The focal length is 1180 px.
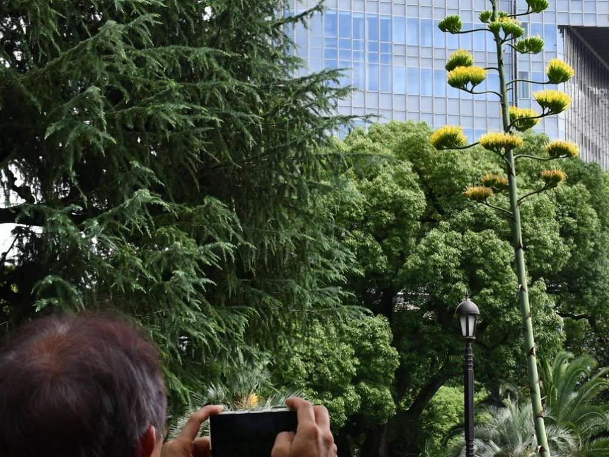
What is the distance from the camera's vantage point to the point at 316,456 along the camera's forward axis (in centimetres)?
184

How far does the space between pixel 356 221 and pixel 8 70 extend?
676 inches

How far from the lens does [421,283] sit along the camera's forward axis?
96.5ft

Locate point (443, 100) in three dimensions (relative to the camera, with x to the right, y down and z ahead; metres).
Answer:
(7.94, -7.30, 66.95)

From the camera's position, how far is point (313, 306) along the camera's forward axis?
16.9m

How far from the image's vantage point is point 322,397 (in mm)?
27119

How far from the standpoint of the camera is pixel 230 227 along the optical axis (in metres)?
14.4

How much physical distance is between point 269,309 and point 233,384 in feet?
3.75

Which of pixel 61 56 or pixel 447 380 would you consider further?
pixel 447 380

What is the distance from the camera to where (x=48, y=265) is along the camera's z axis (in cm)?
1335

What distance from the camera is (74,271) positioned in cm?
1312

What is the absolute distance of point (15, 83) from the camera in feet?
43.5

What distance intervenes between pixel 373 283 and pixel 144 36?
56.2ft

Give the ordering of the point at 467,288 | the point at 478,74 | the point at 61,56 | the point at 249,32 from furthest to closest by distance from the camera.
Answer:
the point at 467,288 > the point at 249,32 > the point at 61,56 > the point at 478,74

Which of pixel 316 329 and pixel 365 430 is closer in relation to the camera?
pixel 316 329

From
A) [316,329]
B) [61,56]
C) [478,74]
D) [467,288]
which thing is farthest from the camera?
[467,288]

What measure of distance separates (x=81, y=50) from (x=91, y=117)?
736 mm

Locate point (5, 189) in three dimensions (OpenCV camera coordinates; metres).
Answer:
(-3.55, -0.47, 14.30)

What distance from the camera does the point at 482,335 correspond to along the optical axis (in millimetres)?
29881

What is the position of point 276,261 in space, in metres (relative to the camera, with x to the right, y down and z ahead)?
(-0.38, 0.45, 16.23)

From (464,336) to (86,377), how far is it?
13.5 metres

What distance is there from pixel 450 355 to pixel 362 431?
3679 mm

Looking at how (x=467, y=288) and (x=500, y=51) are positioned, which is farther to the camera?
(x=467, y=288)
